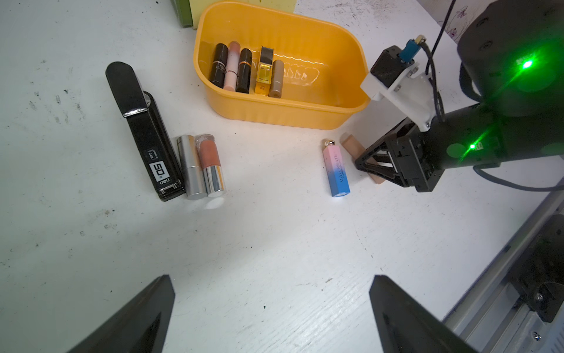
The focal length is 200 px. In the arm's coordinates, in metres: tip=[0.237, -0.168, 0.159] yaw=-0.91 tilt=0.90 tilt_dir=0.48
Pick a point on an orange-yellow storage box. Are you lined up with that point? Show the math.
Orange-yellow storage box: at (283, 117)
Spot straight below the gripper: (249, 274)
Offset right in the image ≈ 0.033 m
Offset up in the image ≈ 0.189 m
Image right, in the arm's axes = (cos(yaw), sin(yaw)) = (cos(-0.91), sin(-0.91)) = (0.614, -0.790)
Image up, in the arm's axes = (-sin(yaw), cos(yaw)) = (0.790, 0.614)
Move = offset right · image right + offset up · image up = 0.033 · (0.614, -0.790) + 0.189 · (0.790, 0.614) = (0.170, 0.090) m
Goal = tip + move = (0.237, -0.168) + (0.170, 0.090) = (0.407, -0.078) m
Distance to move = √(0.170² + 0.090²) = 0.192 m
Lined up (within 0.02 m)? 0.192 ≥ 0.02, so no
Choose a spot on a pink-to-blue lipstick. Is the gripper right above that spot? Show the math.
Pink-to-blue lipstick: at (335, 166)
Spot straight below the gripper: (249, 274)
Offset right in the image ≈ 0.113 m
Offset up in the image ≈ 0.131 m
Image right, in the arm's axes = (cos(yaw), sin(yaw)) = (cos(-0.91), sin(-0.91)) = (0.614, -0.790)
Image up, in the arm's axes = (-sin(yaw), cos(yaw)) = (0.790, 0.614)
Move = offset right · image right + offset up · image up = 0.113 · (0.614, -0.790) + 0.131 · (0.790, 0.614) = (0.173, -0.009) m
Goal = tip + move = (0.237, -0.168) + (0.173, -0.009) = (0.410, -0.177) m
Distance to move = √(0.173² + (-0.009)²) = 0.173 m
Lined up (within 0.02 m)? 0.173 ≥ 0.02, so no
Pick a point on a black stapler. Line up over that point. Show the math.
Black stapler: at (143, 131)
Spot straight below the gripper: (249, 274)
Offset right in the image ≈ -0.127 m
Offset up in the image ≈ 0.134 m
Image right, in the arm's axes = (cos(yaw), sin(yaw)) = (cos(-0.91), sin(-0.91)) = (0.614, -0.790)
Image up, in the arm's axes = (-sin(yaw), cos(yaw)) = (0.790, 0.614)
Move = offset right · image right + offset up · image up = -0.127 · (0.614, -0.790) + 0.134 · (0.790, 0.614) = (0.028, 0.183) m
Goal = tip + move = (0.237, -0.168) + (0.028, 0.183) = (0.265, 0.015) m
Distance to move = √(0.028² + 0.183²) = 0.185 m
Lined up before moving (within 0.02 m)? 0.185 ≥ 0.02, so no
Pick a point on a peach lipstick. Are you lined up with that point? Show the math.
Peach lipstick: at (351, 145)
Spot straight below the gripper: (249, 274)
Offset right in the image ≈ 0.149 m
Offset up in the image ≈ 0.170 m
Image right, in the arm's axes = (cos(yaw), sin(yaw)) = (cos(-0.91), sin(-0.91)) = (0.614, -0.790)
Image up, in the arm's axes = (-sin(yaw), cos(yaw)) = (0.790, 0.614)
Move = offset right · image right + offset up · image up = 0.149 · (0.614, -0.790) + 0.170 · (0.790, 0.614) = (0.226, -0.013) m
Goal = tip + move = (0.237, -0.168) + (0.226, -0.013) = (0.463, -0.181) m
Distance to move = √(0.226² + (-0.013)²) = 0.226 m
Lined up (within 0.02 m)? 0.226 ≥ 0.02, so no
